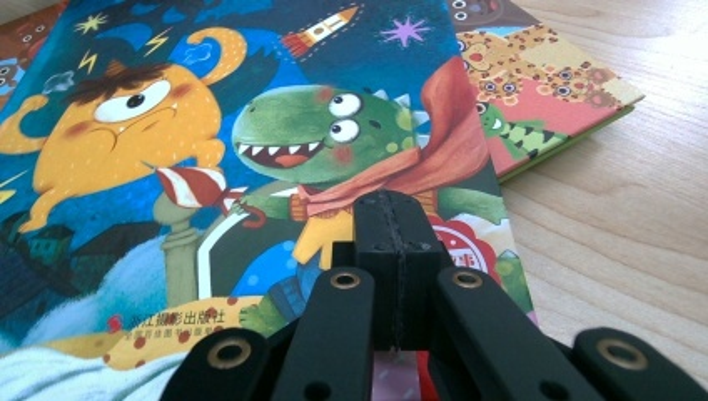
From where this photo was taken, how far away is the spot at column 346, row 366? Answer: 0.049 meters from the camera.
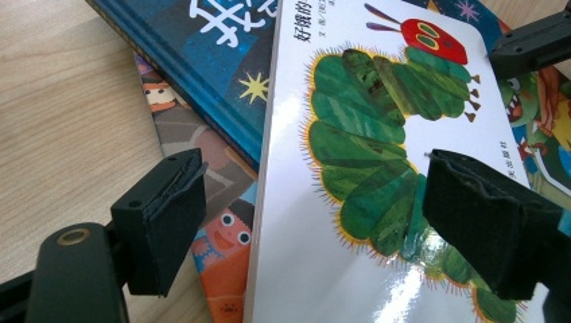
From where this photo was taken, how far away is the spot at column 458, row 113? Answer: 0.145 meters from the camera.
